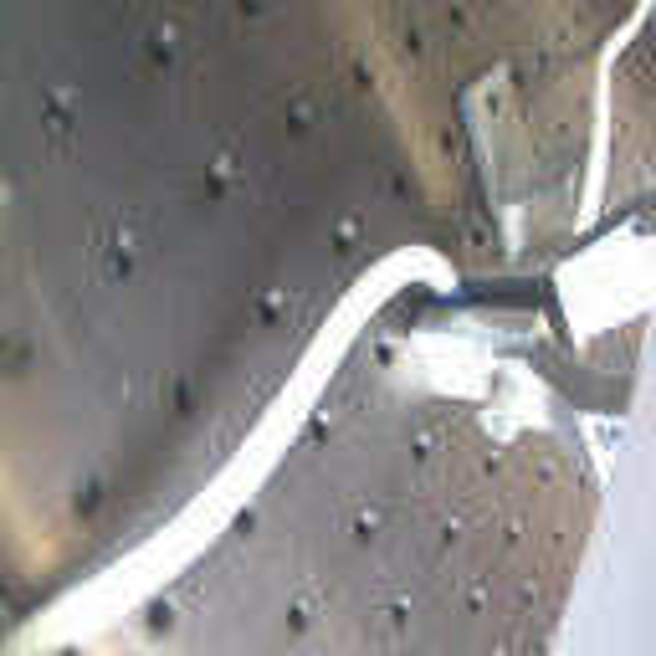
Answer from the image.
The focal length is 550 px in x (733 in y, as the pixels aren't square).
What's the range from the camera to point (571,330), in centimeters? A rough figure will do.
About 12 centimeters.
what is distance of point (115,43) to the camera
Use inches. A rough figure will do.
About 4 inches.
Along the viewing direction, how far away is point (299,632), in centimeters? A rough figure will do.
About 12 centimeters.
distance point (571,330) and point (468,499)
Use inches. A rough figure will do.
About 2 inches.
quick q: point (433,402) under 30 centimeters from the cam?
Yep.
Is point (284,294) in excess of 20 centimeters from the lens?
Nope.
